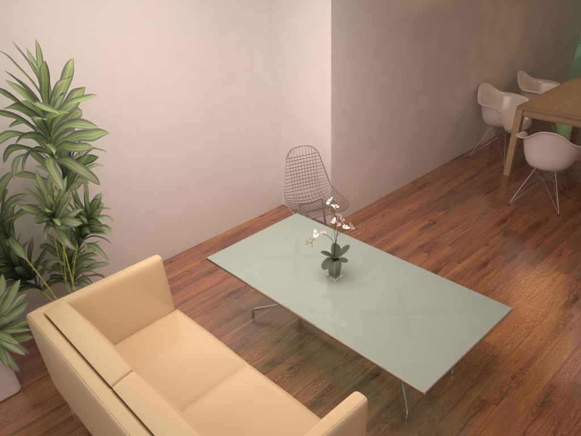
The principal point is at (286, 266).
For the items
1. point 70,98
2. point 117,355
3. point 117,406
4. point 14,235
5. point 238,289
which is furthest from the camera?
point 238,289

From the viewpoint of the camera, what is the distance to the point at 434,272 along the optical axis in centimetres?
435

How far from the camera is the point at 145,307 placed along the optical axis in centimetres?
327

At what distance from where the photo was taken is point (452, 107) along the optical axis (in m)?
5.92

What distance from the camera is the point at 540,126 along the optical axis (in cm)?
726

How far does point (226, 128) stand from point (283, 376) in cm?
244

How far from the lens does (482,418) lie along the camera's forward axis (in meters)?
3.05

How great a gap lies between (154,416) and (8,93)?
2.01 meters

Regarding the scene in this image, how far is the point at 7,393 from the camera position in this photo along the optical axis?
3350mm

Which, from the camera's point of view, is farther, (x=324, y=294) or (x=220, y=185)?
(x=220, y=185)

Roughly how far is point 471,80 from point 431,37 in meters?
1.15

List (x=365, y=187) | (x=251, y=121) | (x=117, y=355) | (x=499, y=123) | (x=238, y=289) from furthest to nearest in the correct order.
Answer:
(x=499, y=123)
(x=365, y=187)
(x=251, y=121)
(x=238, y=289)
(x=117, y=355)

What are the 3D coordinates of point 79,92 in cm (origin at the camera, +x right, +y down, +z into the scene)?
(-126, -106, 303)

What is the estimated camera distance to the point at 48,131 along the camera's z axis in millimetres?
2912

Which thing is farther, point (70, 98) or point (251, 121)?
point (251, 121)

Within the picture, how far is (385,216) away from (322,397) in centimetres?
254

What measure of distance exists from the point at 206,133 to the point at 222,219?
2.96 feet

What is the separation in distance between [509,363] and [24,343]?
355cm

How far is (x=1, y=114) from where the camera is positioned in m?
2.91

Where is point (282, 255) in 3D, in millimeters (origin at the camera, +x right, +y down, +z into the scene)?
(-33, -84, 3651)

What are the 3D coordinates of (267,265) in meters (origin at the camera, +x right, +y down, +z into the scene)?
(-0.14, -0.01, 3.55)

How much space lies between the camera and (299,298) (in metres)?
3.21

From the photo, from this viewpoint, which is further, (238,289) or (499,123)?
(499,123)
